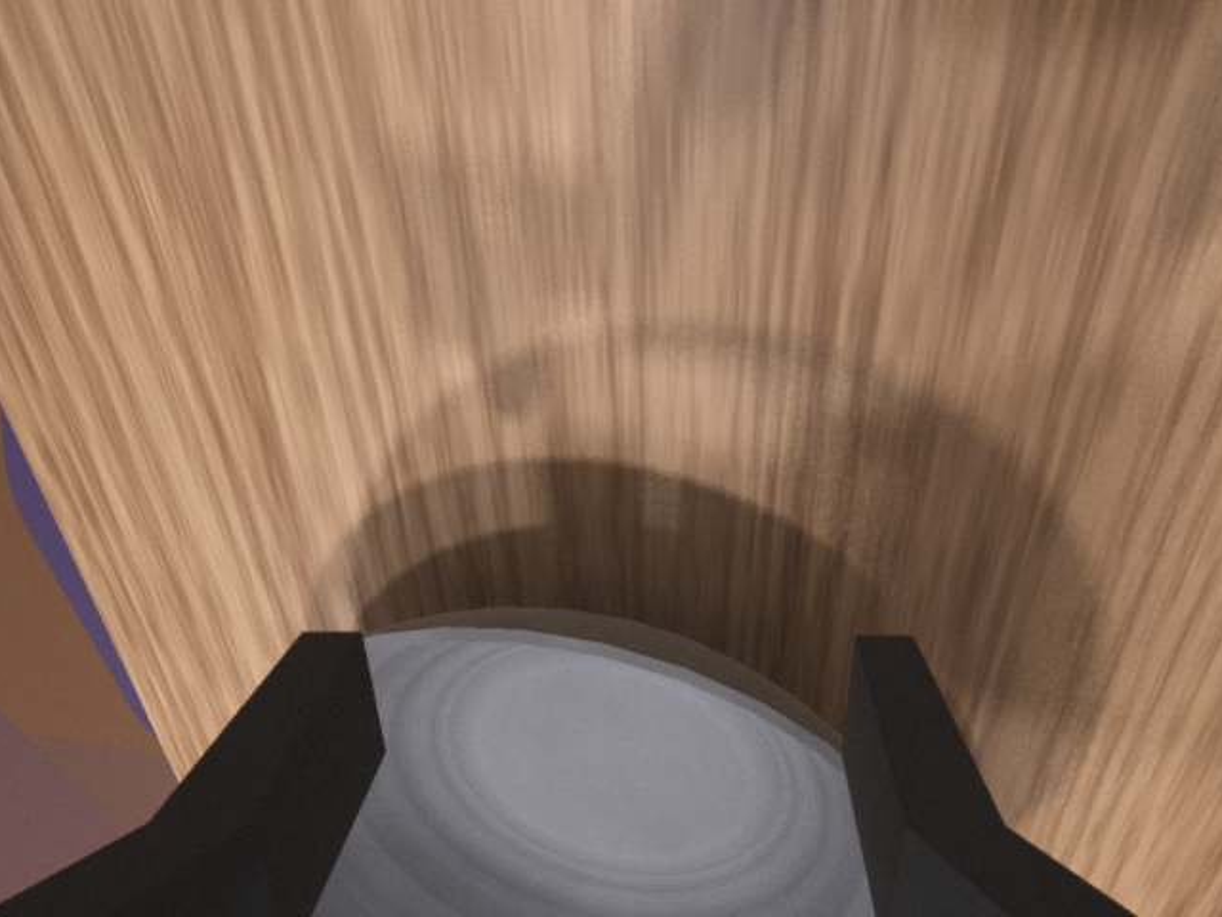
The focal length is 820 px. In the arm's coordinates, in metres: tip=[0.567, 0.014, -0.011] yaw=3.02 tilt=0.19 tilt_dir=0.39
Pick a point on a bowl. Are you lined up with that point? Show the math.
Bowl: at (590, 780)
Spot straight below the gripper: (692, 459)
Offset right in the picture ≈ -0.025 m
Offset up in the picture ≈ -0.094 m
Picture right, in the arm's axes = (cos(yaw), sin(yaw)) = (cos(3.02), sin(3.02)) = (-0.993, 0.121)
Picture up, in the arm's axes = (-sin(yaw), cos(yaw)) = (-0.121, -0.993)
Move = offset right * picture right + offset up * picture up = -0.025 * (-0.993, 0.121) + (-0.094) * (-0.121, -0.993) = (0.036, 0.090) m
Target = tip + move = (0.567, 0.014) + (0.036, 0.090) = (0.603, 0.104) m
Distance to move = sqrt(0.036^2 + 0.090^2) = 0.097 m
Lined up (within 0.02 m)? 0.097 >= 0.02, so no
